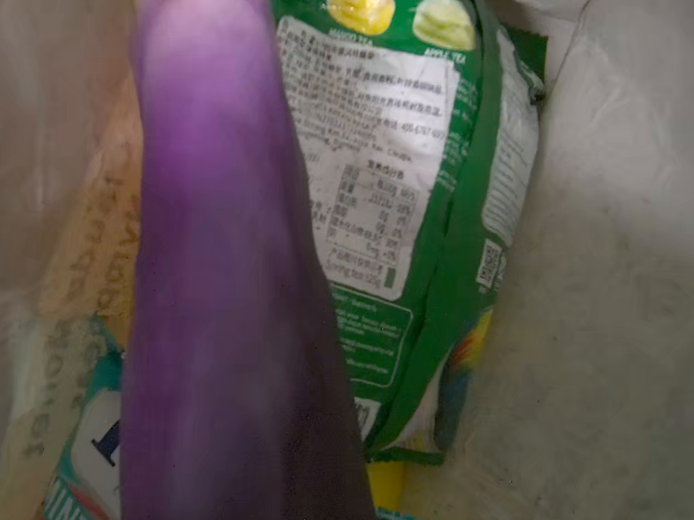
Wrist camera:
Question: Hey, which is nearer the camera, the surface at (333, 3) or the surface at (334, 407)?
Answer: The surface at (334, 407)

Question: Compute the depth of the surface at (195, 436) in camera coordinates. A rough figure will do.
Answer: 7 centimeters

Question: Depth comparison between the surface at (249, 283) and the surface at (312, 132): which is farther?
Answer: The surface at (312, 132)

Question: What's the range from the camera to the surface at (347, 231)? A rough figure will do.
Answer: 12 centimeters

